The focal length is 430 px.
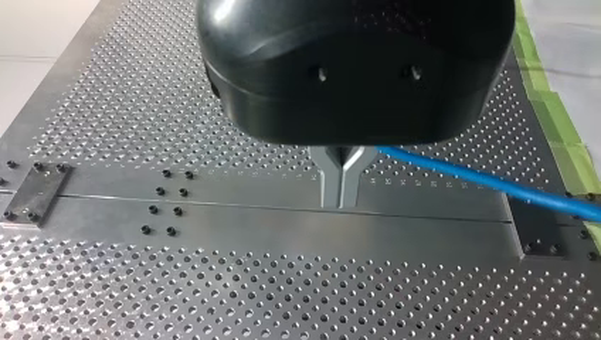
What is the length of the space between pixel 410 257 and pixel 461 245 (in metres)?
0.065

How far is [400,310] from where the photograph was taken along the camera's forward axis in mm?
457

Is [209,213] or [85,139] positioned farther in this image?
[85,139]

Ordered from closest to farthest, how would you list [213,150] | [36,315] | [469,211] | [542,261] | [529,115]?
[36,315] < [542,261] < [469,211] < [213,150] < [529,115]

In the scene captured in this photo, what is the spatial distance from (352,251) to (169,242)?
0.216 m

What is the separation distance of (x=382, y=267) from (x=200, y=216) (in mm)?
228

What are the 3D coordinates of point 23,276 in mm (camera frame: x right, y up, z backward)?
(-313, -104, -478)

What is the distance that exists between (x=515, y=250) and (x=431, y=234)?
9.6 cm

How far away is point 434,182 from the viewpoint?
1.884ft

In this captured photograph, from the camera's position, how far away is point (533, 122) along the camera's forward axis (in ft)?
2.131

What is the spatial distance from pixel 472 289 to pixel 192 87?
50.7 cm

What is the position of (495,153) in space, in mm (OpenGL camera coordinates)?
(267, 42, -609)

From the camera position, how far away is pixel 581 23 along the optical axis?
2.803 feet

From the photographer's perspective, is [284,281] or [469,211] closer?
[284,281]

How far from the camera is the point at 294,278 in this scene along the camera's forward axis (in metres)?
0.481

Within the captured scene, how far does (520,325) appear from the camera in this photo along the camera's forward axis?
0.449 meters

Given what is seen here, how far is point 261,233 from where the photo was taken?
520 mm

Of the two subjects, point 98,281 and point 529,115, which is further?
point 529,115

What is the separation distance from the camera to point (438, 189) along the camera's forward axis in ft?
1.857

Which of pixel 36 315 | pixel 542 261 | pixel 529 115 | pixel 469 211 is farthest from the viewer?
pixel 529 115

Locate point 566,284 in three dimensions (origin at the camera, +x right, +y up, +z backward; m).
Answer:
(0.289, -0.112, -0.479)

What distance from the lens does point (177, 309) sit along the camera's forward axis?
45.7 centimetres

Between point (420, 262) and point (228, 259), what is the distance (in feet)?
0.723
